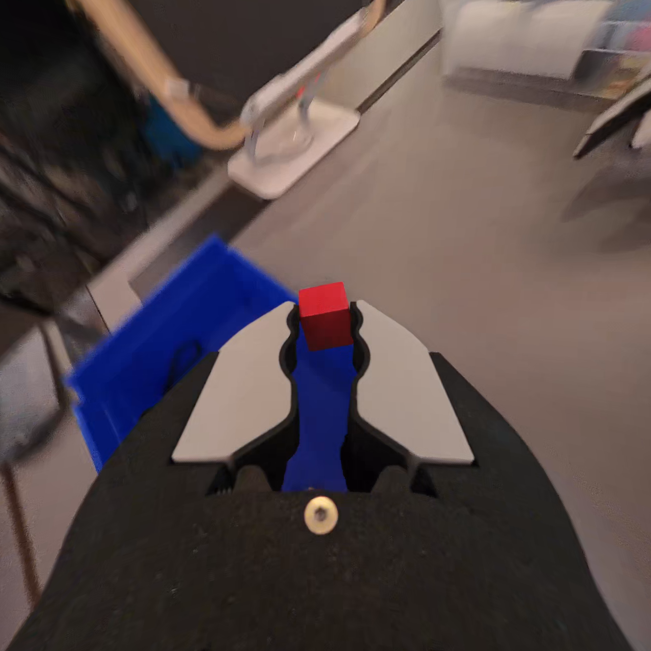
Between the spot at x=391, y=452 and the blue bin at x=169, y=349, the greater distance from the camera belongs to the blue bin at x=169, y=349.
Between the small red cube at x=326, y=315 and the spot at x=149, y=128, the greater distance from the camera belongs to the spot at x=149, y=128.
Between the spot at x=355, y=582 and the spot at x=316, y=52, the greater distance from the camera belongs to the spot at x=316, y=52.
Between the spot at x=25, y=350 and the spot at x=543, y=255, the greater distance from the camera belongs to the spot at x=25, y=350.
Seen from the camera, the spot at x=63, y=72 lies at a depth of 1103 millimetres.
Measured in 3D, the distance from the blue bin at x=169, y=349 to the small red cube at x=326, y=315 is 281 millimetres.
